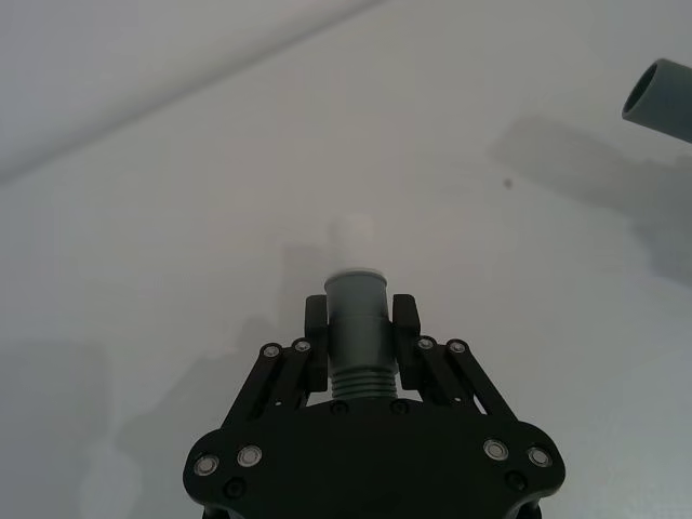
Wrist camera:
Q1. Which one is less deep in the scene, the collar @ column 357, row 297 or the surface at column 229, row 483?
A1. The surface at column 229, row 483.

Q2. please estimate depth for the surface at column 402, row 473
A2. 0.093 m.

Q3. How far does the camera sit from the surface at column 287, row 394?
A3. 0.127 m.

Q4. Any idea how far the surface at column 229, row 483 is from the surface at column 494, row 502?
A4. 0.058 m.

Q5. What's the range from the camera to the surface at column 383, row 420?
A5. 0.107 m.

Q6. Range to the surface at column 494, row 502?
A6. 0.089 m.

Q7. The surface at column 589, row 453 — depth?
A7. 0.170 m.

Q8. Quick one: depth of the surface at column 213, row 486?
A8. 0.094 m.

